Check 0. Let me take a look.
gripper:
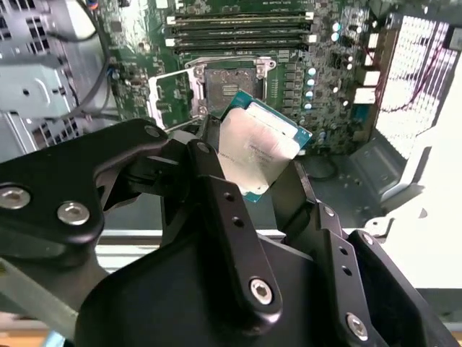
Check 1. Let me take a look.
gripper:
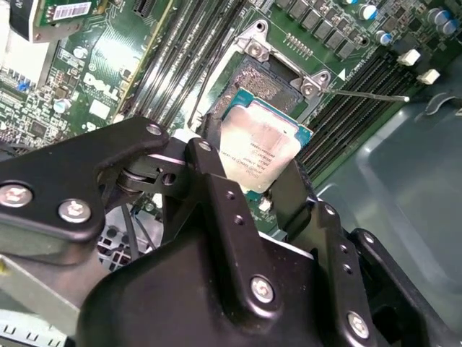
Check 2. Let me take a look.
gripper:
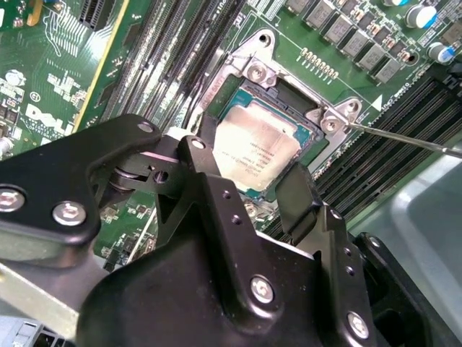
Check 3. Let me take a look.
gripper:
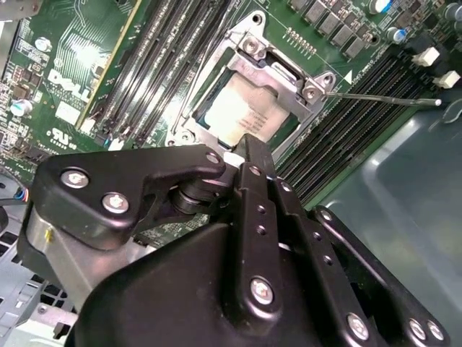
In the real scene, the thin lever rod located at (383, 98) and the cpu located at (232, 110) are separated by 95 millimeters, point to point.
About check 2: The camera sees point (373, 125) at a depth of 151 millimeters.
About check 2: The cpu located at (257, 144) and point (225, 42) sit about 52 millimeters from each other.
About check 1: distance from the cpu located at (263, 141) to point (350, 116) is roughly 100 millimeters
